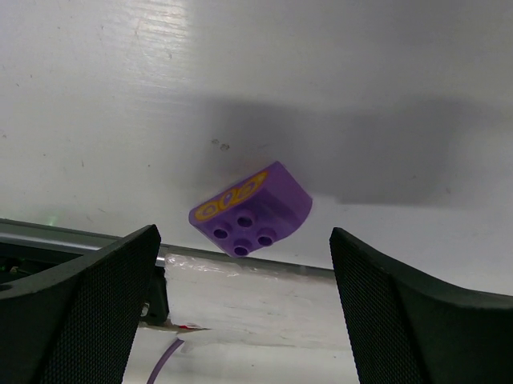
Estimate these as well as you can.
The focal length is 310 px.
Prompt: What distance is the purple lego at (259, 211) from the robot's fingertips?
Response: 12 mm

